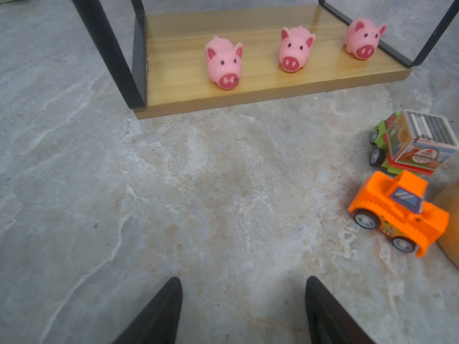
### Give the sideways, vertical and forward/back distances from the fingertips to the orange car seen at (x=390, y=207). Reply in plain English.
3.2 inches right, 1.0 inches up and 1.0 inches forward to reach the orange car seen at (x=390, y=207).

